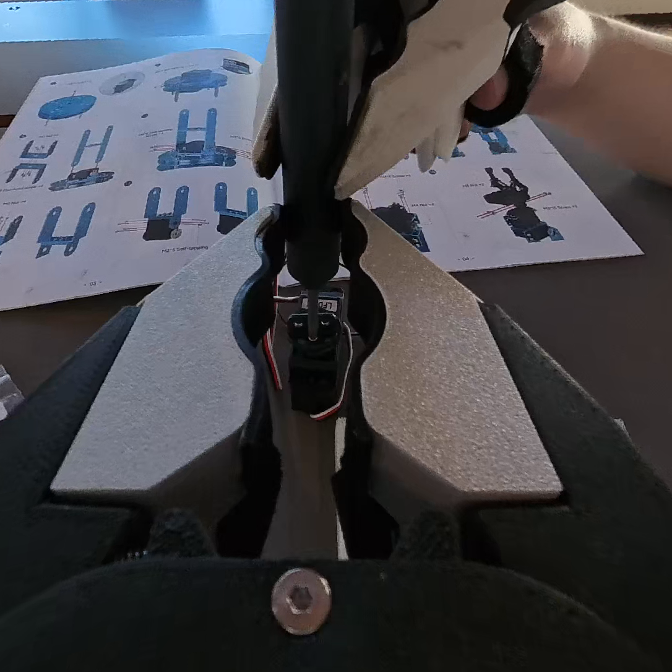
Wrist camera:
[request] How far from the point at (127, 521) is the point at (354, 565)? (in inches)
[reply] 1.1in.
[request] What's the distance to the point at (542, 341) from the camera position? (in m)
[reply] 0.255m.
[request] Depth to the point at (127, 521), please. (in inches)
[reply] 2.6in.
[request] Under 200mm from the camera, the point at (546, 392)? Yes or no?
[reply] Yes.
